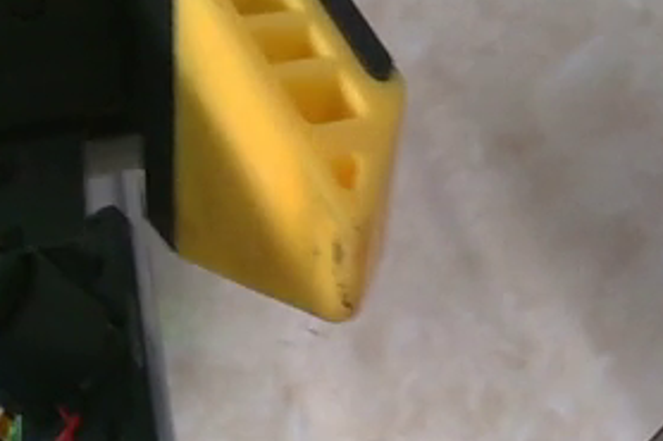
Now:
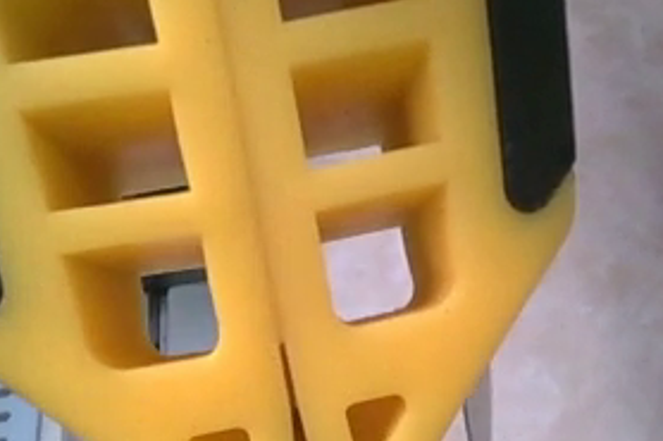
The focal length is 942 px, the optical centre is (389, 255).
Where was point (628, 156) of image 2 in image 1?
[482, 272]
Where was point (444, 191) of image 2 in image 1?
moved
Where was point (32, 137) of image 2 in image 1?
out of view
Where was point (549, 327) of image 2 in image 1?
out of view
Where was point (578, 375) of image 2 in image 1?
out of view
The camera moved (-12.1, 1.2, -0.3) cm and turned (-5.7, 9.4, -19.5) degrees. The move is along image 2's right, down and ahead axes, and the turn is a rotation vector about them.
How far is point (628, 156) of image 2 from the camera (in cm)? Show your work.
Same point in image 1: (482, 272)
Lens distortion: small
With the camera's turn undone = (482, 272) rotated by (5.7, -9.4, 19.5) degrees = (335, 184)
Disparity in x = 335 - 628 = -293 px
Pixels from centre = 335 - 389 = -54 px
Depth = (focal length * move right - pixels from centre * move ahead) / disparity = (942 * (-12.1) - (-54) * (-0.3)) / (-293) = (-11398.2 - 16.2) / (-293) = -11414.4 / (-293) = 39.0 cm
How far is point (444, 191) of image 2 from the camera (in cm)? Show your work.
Same point in image 1: it moved, so can't triangulate
Depth ≈ 7.3 cm
